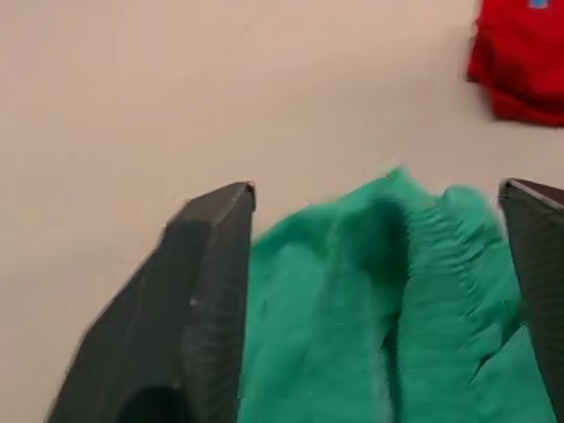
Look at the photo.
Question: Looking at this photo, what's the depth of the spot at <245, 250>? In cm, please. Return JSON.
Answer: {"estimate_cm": 9.4}

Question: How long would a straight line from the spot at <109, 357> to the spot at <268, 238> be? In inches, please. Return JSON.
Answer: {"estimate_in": 7.3}

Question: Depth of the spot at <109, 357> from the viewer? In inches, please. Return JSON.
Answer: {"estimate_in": 2.5}

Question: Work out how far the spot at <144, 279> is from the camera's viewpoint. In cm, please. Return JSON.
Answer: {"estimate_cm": 7.0}

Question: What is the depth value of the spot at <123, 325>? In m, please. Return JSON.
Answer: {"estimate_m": 0.066}

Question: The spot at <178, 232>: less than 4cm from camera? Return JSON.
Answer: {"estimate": false}

